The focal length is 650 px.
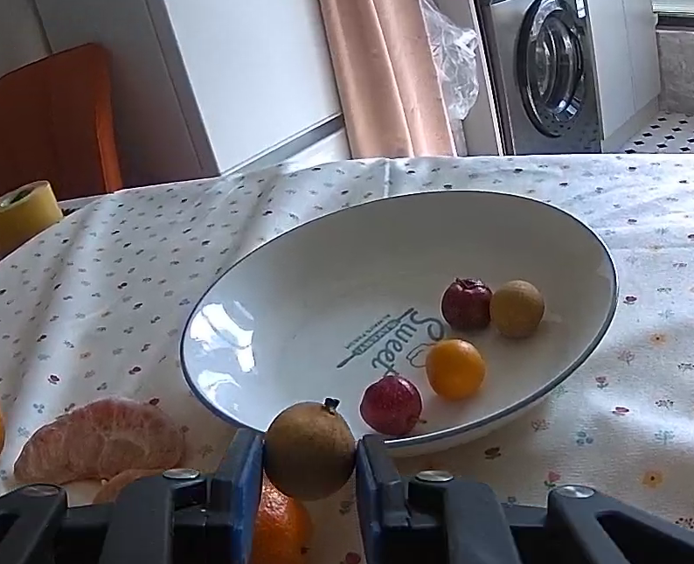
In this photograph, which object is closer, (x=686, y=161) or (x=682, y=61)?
(x=686, y=161)

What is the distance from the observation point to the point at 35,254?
563 millimetres

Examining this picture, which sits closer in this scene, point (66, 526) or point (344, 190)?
point (66, 526)

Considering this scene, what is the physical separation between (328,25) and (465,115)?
1.653ft

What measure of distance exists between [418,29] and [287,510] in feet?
4.18

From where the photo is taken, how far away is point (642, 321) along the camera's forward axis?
0.30 m

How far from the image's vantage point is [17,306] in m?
0.48

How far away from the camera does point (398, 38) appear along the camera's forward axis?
1.30 metres

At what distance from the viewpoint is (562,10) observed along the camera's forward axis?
1823 mm

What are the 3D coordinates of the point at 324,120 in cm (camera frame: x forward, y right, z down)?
(130.1, -4.4, -32.9)

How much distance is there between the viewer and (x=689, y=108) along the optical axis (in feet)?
8.12

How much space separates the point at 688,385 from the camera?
0.828 ft

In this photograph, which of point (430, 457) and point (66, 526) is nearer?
point (66, 526)

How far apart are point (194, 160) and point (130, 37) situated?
0.27 meters

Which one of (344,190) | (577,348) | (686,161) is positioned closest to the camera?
(577,348)

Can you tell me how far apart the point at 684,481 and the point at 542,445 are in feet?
0.20

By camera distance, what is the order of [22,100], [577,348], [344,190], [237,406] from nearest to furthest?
[577,348]
[237,406]
[344,190]
[22,100]

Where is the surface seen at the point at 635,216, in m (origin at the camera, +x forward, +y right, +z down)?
(0.386, 0.184, -0.042)

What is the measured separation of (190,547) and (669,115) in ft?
9.47

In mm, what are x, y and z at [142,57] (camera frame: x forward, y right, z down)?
(1100, -369, -412)

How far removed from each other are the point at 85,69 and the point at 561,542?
128.5cm

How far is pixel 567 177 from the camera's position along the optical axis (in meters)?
0.46

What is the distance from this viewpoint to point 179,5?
1.01 m
